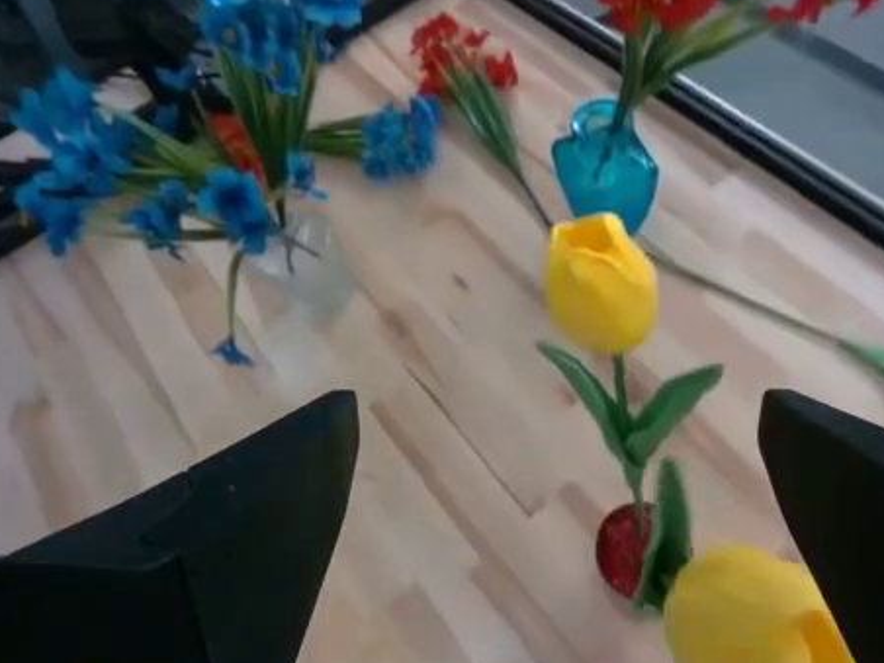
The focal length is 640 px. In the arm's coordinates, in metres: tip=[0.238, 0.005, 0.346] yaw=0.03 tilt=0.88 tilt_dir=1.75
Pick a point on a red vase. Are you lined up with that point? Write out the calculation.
Red vase: pixel (620, 542)
Spot straight below the gripper: (624, 584)
Offset right in the picture: about 0.000 m
Offset up in the picture: about 0.019 m
Picture right, in the arm's axes = (cos(yaw), sin(yaw)) = (cos(0.03), sin(0.03)) = (1.000, 0.030)
Picture up, in the arm's axes = (-sin(yaw), cos(yaw)) = (-0.030, 1.000)
Move = offset right * picture right + offset up * picture up = 0.000 * (1.000, 0.030) + 0.019 * (-0.030, 1.000) = (-0.001, 0.019) m
New position = tip + move = (0.238, 0.005) + (-0.001, 0.019) = (0.237, 0.024) m
Distance to move = sqrt((-0.001)^2 + 0.019^2) = 0.019 m
Lined up (within 0.02 m)? 0.019 < 0.02, so yes
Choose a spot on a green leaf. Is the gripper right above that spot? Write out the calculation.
Green leaf: pixel (667, 554)
Spot straight below the gripper: (624, 584)
Offset right in the picture: about 0.018 m
Offset up in the picture: about -0.004 m
Picture right, in the arm's axes = (cos(yaw), sin(yaw)) = (cos(0.03), sin(0.03)) = (1.000, 0.030)
Picture up, in the arm's axes = (-sin(yaw), cos(yaw)) = (-0.030, 1.000)
Move = offset right * picture right + offset up * picture up = 0.018 * (1.000, 0.030) + (-0.004) * (-0.030, 1.000) = (0.018, -0.003) m
New position = tip + move = (0.238, 0.005) + (0.018, -0.003) = (0.256, 0.002) m
Distance to move = sqrt(0.018^2 + (-0.003)^2) = 0.018 m
Lined up (within 0.02 m)? 0.018 < 0.02, so yes
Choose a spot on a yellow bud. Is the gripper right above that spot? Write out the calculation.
Yellow bud: pixel (599, 272)
Spot straight below the gripper: (624, 584)
Offset right in the picture: about 0.004 m
Offset up in the picture: about 0.056 m
Picture right, in the arm's axes = (cos(yaw), sin(yaw)) = (cos(0.03), sin(0.03)) = (1.000, 0.030)
Picture up, in the arm's axes = (-sin(yaw), cos(yaw)) = (-0.030, 1.000)
Move = offset right * picture right + offset up * picture up = 0.004 * (1.000, 0.030) + 0.056 * (-0.030, 1.000) = (0.002, 0.056) m
New position = tip + move = (0.238, 0.005) + (0.002, 0.056) = (0.240, 0.061) m
Distance to move = sqrt(0.002^2 + 0.056^2) = 0.056 m
Lined up (within 0.02 m)? 0.056 >= 0.02, so no
